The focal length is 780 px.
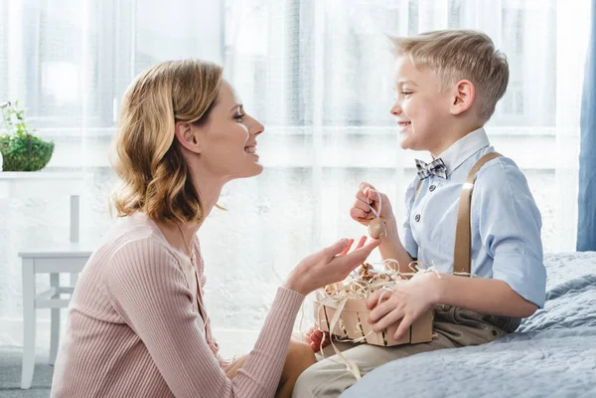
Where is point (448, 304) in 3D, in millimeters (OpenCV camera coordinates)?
(261, 184, 1347)

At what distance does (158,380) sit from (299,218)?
7.36ft

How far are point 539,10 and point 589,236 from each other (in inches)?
40.7

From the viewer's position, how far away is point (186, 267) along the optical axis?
151 cm

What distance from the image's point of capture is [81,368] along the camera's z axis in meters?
1.32

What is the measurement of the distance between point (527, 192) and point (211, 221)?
221 cm

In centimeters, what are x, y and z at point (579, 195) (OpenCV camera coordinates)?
(119, -1, 329)

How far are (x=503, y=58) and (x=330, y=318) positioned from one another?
704mm

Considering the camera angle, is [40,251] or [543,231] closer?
[40,251]

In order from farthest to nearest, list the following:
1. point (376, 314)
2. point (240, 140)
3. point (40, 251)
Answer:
point (40, 251)
point (240, 140)
point (376, 314)

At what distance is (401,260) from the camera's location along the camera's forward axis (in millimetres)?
1696

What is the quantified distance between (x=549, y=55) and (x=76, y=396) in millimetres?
2810

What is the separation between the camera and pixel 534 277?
133 centimetres

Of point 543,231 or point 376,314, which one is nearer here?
point 376,314

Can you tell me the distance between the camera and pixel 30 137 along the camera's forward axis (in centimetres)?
323

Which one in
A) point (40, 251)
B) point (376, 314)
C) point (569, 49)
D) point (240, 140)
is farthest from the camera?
point (569, 49)

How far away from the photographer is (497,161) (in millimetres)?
1478

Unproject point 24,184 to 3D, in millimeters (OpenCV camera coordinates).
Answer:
(-1087, -57, 3082)

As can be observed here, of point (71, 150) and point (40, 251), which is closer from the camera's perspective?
point (40, 251)

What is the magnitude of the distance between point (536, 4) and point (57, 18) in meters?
2.16

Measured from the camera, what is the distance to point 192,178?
5.14ft

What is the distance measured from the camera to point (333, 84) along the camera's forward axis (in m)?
3.45

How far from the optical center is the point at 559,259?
6.83 feet
